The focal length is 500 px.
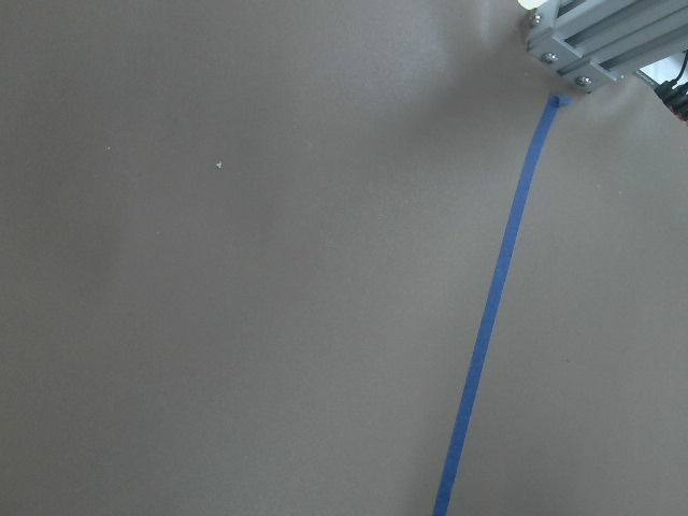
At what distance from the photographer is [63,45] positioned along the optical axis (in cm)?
23.3

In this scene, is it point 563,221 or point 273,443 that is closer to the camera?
point 273,443

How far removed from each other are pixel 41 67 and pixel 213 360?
0.161 metres

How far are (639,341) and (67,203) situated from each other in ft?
1.276

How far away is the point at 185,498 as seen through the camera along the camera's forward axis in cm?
24.9

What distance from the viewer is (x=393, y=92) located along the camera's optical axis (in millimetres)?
300

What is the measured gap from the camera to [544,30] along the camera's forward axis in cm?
32.0

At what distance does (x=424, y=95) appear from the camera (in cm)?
30.8

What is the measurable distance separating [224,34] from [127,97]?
0.061m

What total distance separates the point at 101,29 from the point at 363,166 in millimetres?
149

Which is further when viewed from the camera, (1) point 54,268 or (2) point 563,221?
(2) point 563,221

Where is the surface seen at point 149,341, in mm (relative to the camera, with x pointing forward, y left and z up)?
(244, 95, -40)

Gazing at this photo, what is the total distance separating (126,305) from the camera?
24.1cm

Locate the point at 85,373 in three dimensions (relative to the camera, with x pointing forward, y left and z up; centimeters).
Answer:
(23.3, 12.1, -5.3)

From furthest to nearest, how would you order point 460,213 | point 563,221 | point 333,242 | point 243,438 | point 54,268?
point 563,221, point 460,213, point 333,242, point 243,438, point 54,268

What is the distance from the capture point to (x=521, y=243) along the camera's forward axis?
0.335 meters

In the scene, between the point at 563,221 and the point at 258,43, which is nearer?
the point at 258,43

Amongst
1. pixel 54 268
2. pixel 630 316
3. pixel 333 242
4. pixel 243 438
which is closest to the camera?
pixel 54 268

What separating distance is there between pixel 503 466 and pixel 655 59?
0.900 ft

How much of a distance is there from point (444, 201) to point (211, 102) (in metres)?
0.149

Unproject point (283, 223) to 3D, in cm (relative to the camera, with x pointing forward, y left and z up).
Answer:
(27.2, 3.3, 2.0)

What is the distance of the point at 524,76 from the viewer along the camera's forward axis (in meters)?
0.338

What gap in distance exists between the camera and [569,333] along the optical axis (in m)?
0.348
